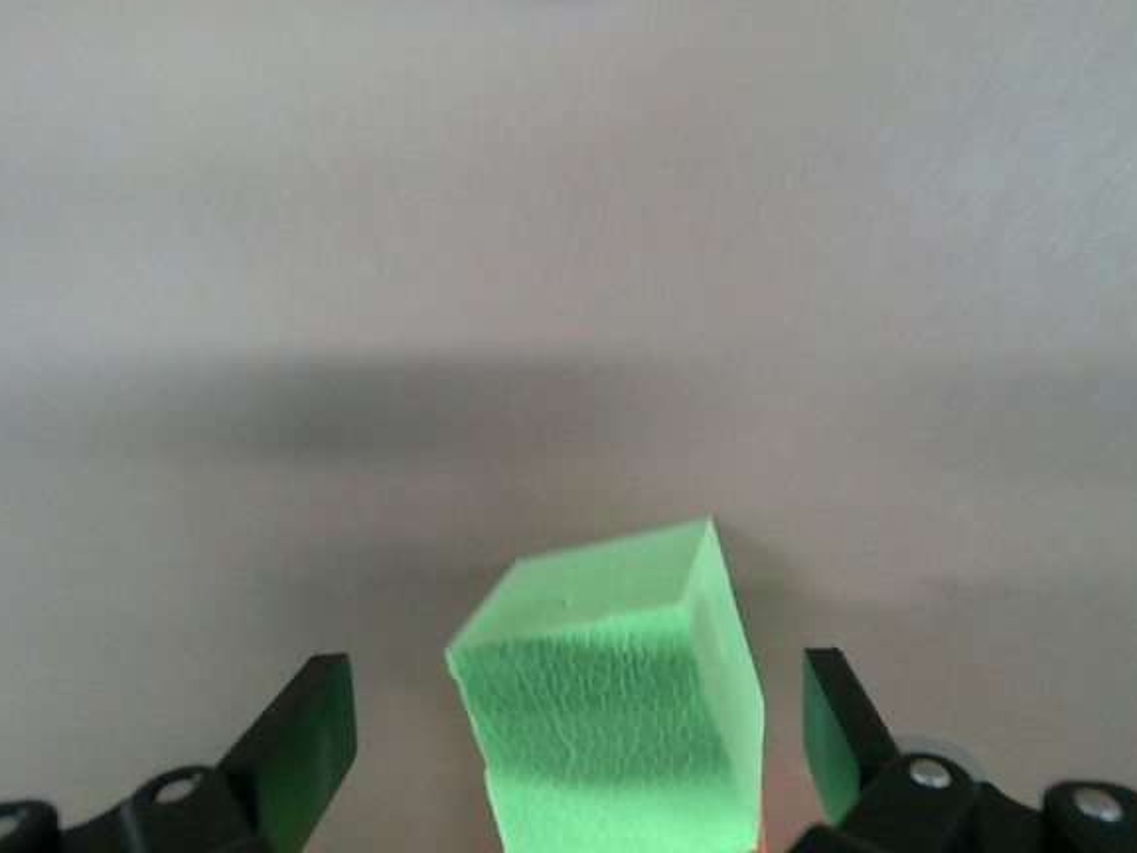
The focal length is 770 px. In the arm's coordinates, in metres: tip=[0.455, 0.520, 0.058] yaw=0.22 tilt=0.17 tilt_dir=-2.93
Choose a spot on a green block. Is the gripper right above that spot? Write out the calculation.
Green block: pixel (610, 697)
Going straight down, the gripper lands at: (580, 660)
Error right in the picture ≈ 0.008 m
Error up in the picture ≈ -0.004 m
Picture right, in the arm's axes = (cos(yaw), sin(yaw)) = (cos(0.22), sin(0.22)) = (0.976, 0.218)
Picture up, in the arm's axes = (-sin(yaw), cos(yaw)) = (-0.218, 0.976)
Move = error right · picture right + error up · picture up = 0.008 · (0.976, 0.218) + (-0.004) · (-0.218, 0.976) = (0.009, -0.002) m
New position = tip + move = (0.455, 0.520) + (0.009, -0.002) = (0.464, 0.518) m
Length of the move = √(0.009² + (-0.002)²) = 0.009 m
Lined up (within 0.02 m)? 0.009 < 0.02, so yes
